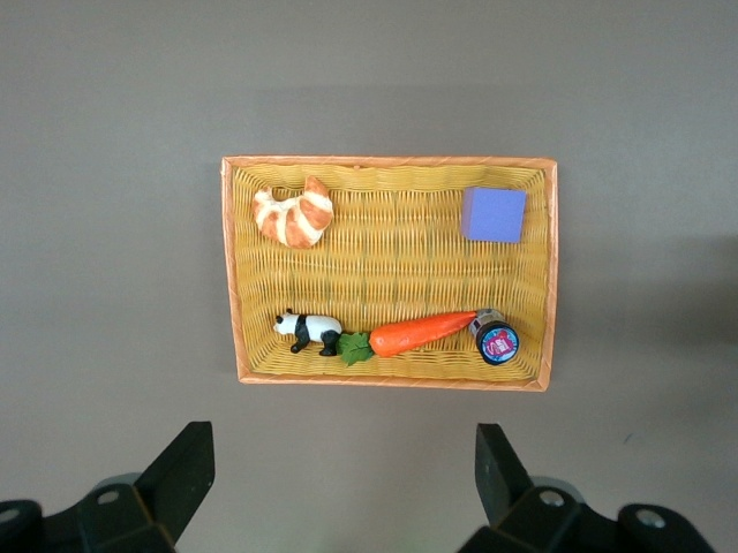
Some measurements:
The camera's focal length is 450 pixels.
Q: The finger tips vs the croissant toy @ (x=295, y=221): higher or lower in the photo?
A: Lower
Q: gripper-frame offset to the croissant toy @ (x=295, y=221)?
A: Left 0.085 metres, up 0.101 metres and forward 0.394 metres
